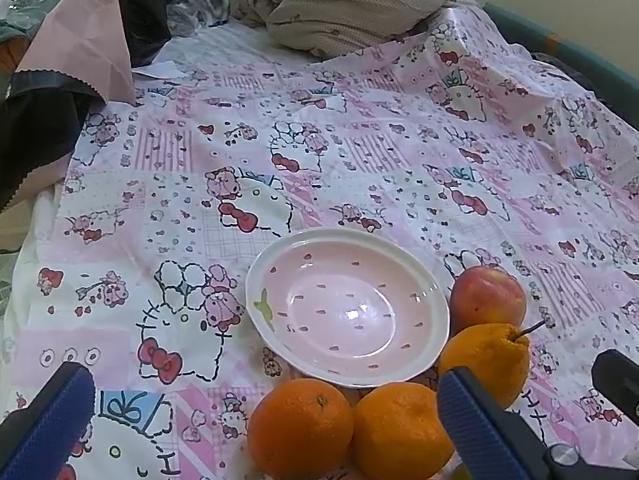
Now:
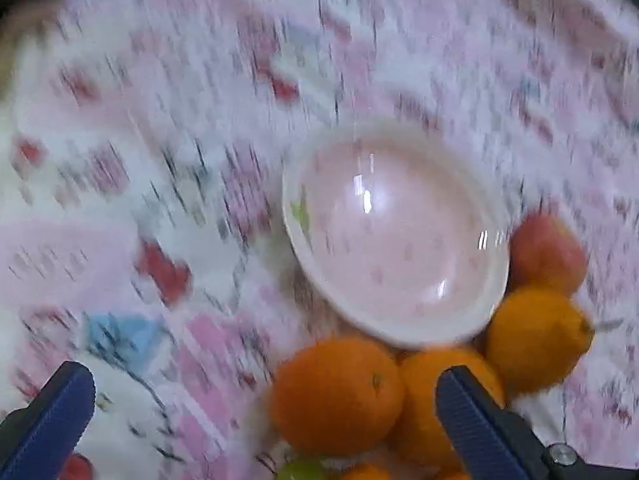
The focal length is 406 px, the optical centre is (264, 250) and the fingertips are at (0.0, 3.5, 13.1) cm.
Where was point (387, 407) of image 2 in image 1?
[351, 429]
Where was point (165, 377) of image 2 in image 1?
[165, 433]
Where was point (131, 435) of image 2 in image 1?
[138, 476]
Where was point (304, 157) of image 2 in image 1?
[264, 263]
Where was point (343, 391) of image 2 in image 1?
[308, 417]
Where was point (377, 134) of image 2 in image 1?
[323, 237]
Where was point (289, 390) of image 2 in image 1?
[259, 422]
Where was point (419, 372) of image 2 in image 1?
[372, 402]
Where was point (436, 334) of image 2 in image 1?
[390, 377]
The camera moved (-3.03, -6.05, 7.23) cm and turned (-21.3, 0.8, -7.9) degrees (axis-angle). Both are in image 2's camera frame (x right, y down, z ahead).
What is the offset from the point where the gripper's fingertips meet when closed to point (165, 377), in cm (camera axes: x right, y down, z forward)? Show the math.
Match in image 1: (165, 433)
Lens distortion: too large to triangulate
Depth by eye ≈ 22.5 cm
Right of the camera ≈ -5.8 cm
Down from the camera ≈ 7.4 cm
Offset = (right, down, depth) - fingertips = (-5.8, 7.4, 22.5) - (0.0, 3.5, 13.1) = (-5.8, 3.9, 9.4) cm
Is that point where the fingertips would close? no
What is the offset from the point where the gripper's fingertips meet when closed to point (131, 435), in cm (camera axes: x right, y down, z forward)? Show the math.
Match in image 1: (138, 476)
Lens distortion: too large to triangulate
Depth by eye ≈ 20.8 cm
Right of the camera ≈ -7.7 cm
Down from the camera ≈ 10.7 cm
Offset = (right, down, depth) - fingertips = (-7.7, 10.7, 20.8) - (0.0, 3.5, 13.1) = (-7.7, 7.2, 7.7) cm
Is that point where the fingertips would close? no
